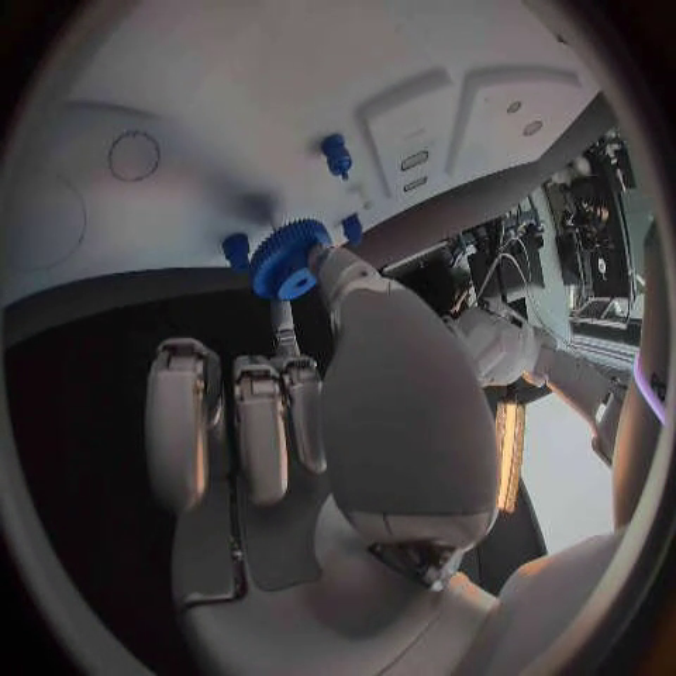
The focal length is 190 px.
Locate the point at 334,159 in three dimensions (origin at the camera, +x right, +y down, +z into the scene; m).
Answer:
(0.001, -0.083, 0.093)

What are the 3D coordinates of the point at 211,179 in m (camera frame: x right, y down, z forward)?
(-0.066, -0.070, 0.078)

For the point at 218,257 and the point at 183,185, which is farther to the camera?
the point at 218,257

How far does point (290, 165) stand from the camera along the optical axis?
9.8cm

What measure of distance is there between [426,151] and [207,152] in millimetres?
145

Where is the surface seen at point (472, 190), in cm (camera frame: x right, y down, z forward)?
(20.8, -17.5, 20.3)

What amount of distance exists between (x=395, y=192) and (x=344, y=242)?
11.2 cm

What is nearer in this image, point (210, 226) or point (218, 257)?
point (210, 226)

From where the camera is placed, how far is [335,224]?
7.93 inches

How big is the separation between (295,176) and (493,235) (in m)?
0.839

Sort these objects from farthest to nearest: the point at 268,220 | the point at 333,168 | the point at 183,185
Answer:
the point at 268,220
the point at 333,168
the point at 183,185

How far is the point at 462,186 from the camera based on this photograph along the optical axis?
7.36 inches

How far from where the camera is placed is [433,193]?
0.613 ft

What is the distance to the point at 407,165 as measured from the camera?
123mm

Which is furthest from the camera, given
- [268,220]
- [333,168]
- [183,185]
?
[268,220]

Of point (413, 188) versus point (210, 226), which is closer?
point (210, 226)

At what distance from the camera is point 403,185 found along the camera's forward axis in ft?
0.496

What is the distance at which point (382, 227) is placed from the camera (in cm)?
26.6

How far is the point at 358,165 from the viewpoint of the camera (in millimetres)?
118

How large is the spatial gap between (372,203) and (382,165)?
6.5 cm

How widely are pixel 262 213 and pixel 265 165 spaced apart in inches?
1.70

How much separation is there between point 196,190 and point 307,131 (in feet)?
0.220

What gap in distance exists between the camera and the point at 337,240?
0.245 m
